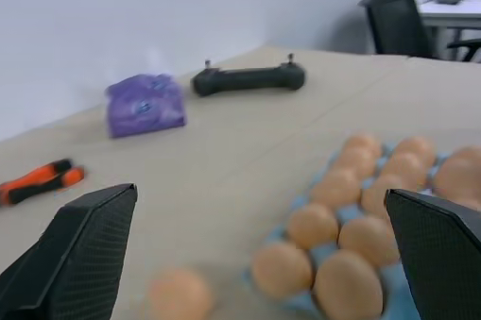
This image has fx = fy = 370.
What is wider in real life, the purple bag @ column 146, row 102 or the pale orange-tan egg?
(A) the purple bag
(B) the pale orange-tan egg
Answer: A
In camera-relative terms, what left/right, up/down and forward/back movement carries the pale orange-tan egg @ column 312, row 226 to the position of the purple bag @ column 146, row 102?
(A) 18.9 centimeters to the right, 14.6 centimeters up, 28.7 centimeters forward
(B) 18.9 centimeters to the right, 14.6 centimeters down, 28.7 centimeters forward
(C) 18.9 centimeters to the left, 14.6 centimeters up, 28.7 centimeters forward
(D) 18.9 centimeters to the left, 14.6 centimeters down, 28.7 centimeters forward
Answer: C
